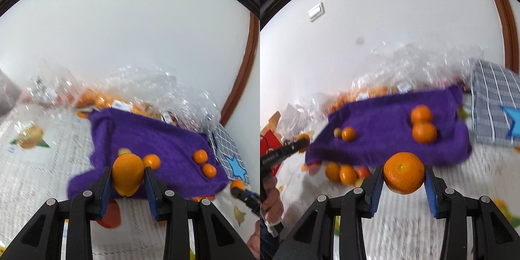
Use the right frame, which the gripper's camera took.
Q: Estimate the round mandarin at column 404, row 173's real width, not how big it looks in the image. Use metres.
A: 0.04 metres
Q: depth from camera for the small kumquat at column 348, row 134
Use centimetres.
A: 26 centimetres
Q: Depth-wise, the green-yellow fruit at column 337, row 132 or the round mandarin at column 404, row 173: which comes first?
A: The round mandarin
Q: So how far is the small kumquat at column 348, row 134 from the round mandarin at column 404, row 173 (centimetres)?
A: 21 centimetres
